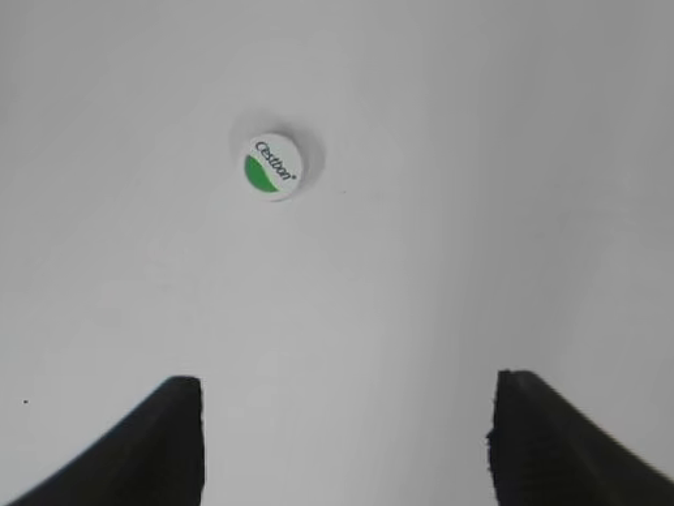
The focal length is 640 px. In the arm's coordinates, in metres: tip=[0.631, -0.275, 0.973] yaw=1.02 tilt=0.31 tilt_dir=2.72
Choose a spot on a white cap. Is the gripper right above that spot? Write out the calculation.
White cap: at (270, 157)
Spot straight below the gripper: (358, 296)
Offset right in the picture ≈ -0.039 m
Offset up in the picture ≈ 0.063 m
Picture right, in the arm's axes = (cos(yaw), sin(yaw)) = (cos(1.02), sin(1.02)) = (0.523, 0.852)
Picture up, in the arm's axes = (-sin(yaw), cos(yaw)) = (-0.852, 0.523)
Move = offset right * picture right + offset up * picture up = -0.039 * (0.523, 0.852) + 0.063 * (-0.852, 0.523) = (-0.074, 0.000) m
New position = tip + move = (0.631, -0.275) + (-0.074, 0.000) = (0.557, -0.275) m
Length of the move = sqrt((-0.074)^2 + 0.000^2) = 0.074 m
Lined up (within 0.02 m)? 0.074 >= 0.02, so no
